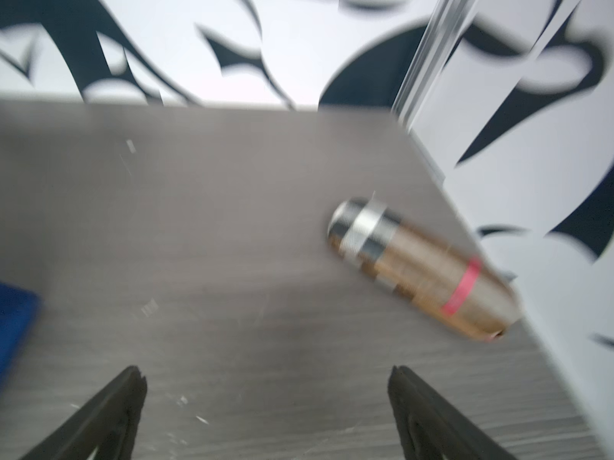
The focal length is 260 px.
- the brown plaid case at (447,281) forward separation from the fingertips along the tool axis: 10.7 cm
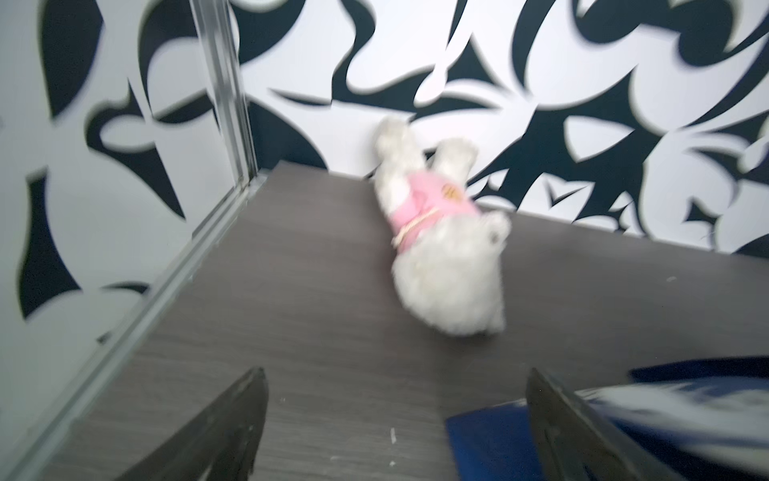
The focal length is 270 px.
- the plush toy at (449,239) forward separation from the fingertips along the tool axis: 17.2 cm
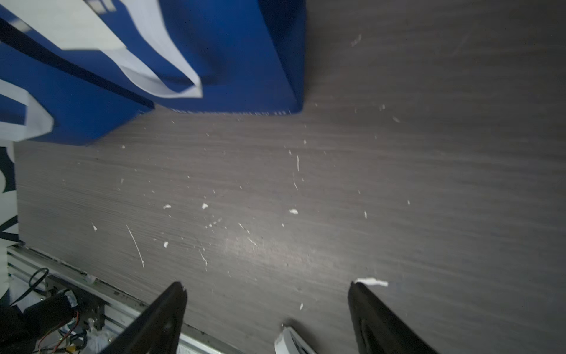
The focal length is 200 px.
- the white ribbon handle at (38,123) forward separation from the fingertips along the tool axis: 19.7 cm
